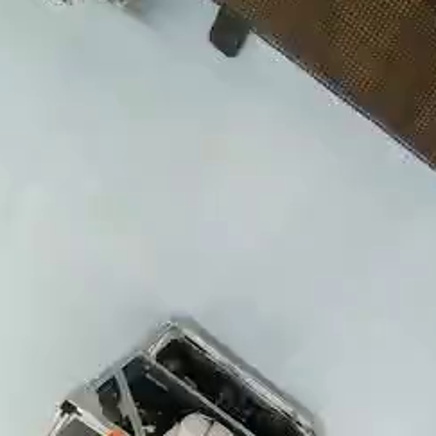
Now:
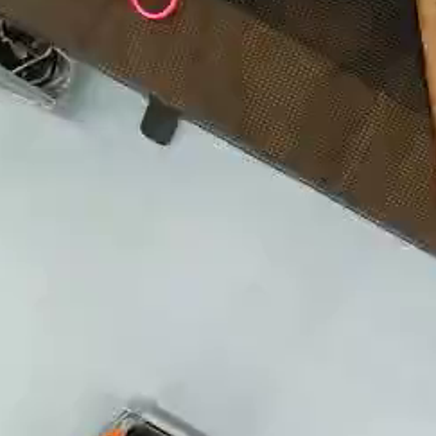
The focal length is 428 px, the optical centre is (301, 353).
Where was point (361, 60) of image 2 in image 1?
out of view
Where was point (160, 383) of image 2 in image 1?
[202, 302]
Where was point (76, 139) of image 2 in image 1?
[143, 41]
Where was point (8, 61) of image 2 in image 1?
out of view
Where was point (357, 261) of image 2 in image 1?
[411, 205]
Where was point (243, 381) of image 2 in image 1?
[280, 311]
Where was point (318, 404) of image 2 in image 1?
[349, 343]
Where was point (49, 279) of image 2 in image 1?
[106, 186]
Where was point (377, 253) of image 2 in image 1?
[433, 200]
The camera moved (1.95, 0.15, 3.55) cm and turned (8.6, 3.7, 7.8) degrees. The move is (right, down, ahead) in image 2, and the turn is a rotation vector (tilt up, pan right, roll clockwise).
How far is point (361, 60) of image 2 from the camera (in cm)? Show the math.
In image 1: out of view, so can't triangulate
Estimated depth ~ 43.7 cm
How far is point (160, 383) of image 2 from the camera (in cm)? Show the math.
In image 1: (202, 302)
Lens distortion: small
Without the rotation = (202, 302) rotated by (-8.6, -3.7, -7.8) degrees = (171, 382)
Shift in x = 171 - 160 = 11 px
Pixels from centre = 171 - 301 = -130 px
Depth = (focal length * move right - pixels from centre * move ahead) / shift = (428 * 1.95 - (-130) * 3.55) / 11 = (834.6 - (-461.5)) / 11 = 1296.1 / 11 = 117.8 cm
